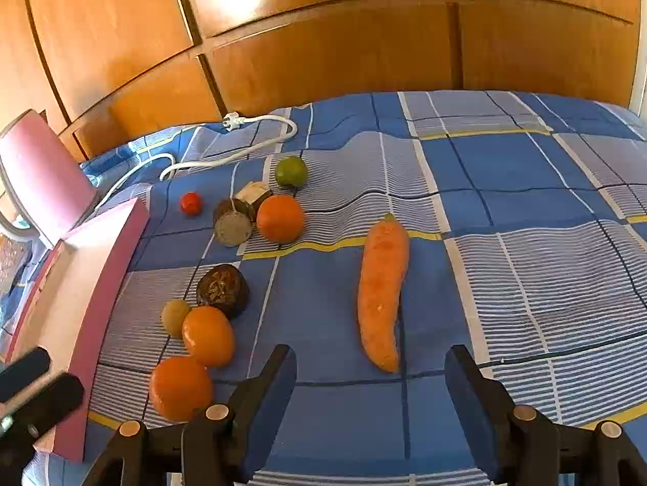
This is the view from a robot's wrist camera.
Someone wants to drag the dark round fruit at (222, 290) to the carrot. Do they drag it right or left in the picture?

right

Is the carrot narrow enough to be grasped by fingers that can open only to 5 cm? Reply YES or NO.

YES.

